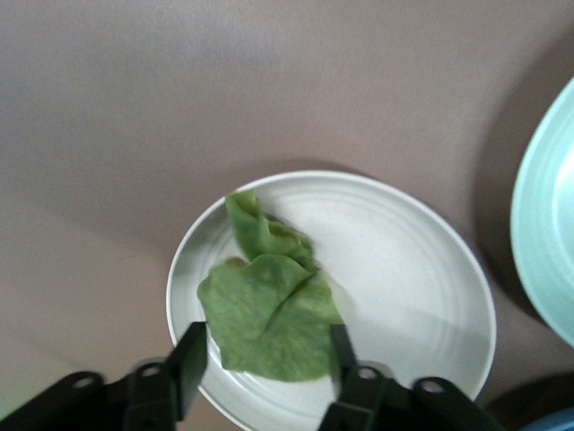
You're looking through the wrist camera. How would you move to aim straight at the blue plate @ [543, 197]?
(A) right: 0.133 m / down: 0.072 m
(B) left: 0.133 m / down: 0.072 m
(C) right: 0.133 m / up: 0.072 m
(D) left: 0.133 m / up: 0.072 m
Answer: (C) right: 0.133 m / up: 0.072 m
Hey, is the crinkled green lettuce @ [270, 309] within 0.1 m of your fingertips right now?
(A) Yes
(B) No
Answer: (A) Yes
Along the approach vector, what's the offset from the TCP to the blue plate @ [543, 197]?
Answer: 0.010 m
